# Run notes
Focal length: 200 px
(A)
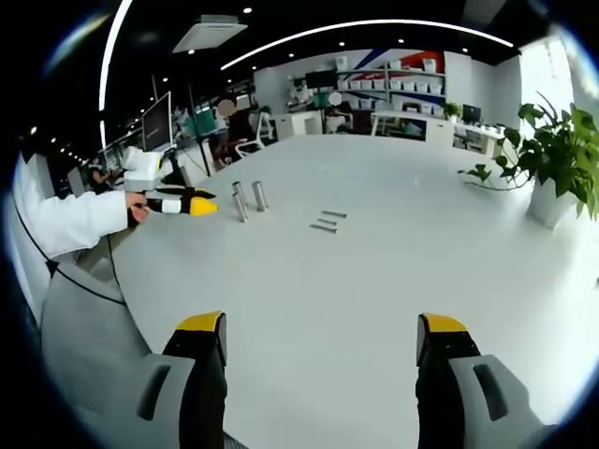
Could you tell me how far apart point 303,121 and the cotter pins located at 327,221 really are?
362.6 cm.
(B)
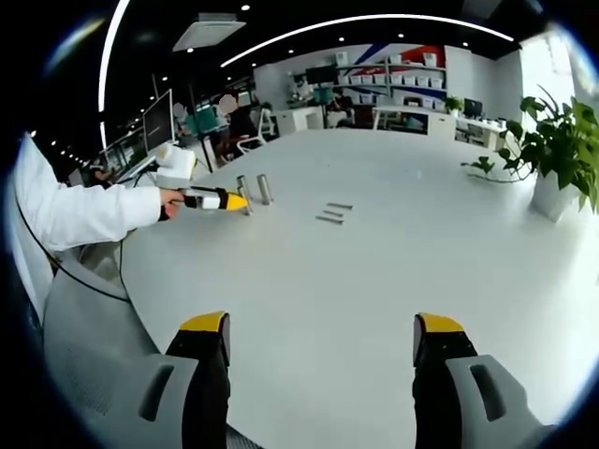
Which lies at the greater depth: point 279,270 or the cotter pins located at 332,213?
The cotter pins located at 332,213.
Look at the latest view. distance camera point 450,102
206.2 cm.
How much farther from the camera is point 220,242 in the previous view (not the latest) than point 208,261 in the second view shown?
5.0 cm.
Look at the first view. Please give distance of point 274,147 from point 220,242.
75.2 cm.
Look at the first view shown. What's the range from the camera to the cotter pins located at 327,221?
36.4 cm.
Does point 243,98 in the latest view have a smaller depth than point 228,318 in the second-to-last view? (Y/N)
N.
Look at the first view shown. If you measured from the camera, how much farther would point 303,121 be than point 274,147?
242.0 cm.
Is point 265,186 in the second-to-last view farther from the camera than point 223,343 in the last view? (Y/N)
Y.
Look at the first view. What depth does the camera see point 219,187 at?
59.5 cm.
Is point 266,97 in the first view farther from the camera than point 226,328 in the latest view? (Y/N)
Y.
